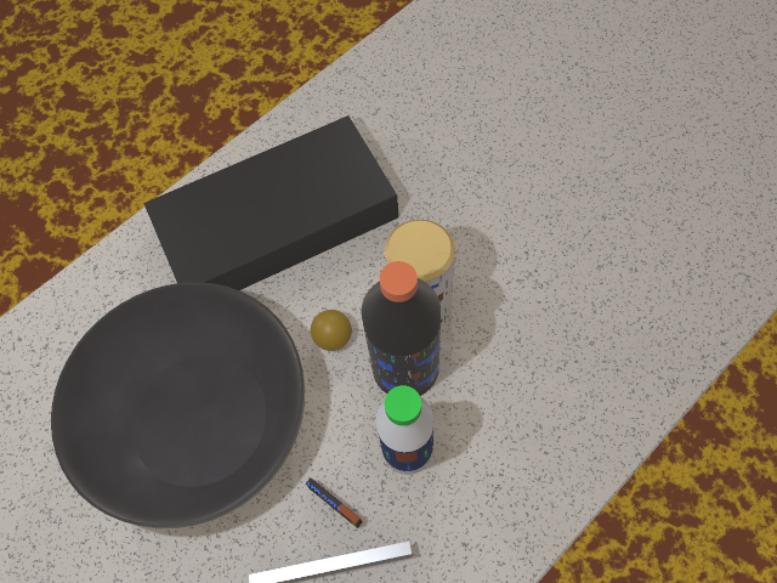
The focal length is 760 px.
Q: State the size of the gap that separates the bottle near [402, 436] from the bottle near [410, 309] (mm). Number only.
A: 26
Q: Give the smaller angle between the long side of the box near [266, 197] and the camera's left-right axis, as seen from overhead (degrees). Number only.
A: 27
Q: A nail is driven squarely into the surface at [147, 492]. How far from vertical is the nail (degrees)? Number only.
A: 40
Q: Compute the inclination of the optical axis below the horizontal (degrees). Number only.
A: 64
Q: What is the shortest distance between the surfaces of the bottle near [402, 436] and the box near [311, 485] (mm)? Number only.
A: 56
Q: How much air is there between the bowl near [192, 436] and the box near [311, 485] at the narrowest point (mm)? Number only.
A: 31
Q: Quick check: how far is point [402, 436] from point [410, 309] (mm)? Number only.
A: 107
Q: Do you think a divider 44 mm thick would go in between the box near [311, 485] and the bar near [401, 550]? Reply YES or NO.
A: NO
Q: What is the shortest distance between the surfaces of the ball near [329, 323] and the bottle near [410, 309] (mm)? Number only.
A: 27
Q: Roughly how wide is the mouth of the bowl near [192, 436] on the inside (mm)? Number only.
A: 228
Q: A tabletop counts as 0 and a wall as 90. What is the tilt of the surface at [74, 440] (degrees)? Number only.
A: 68
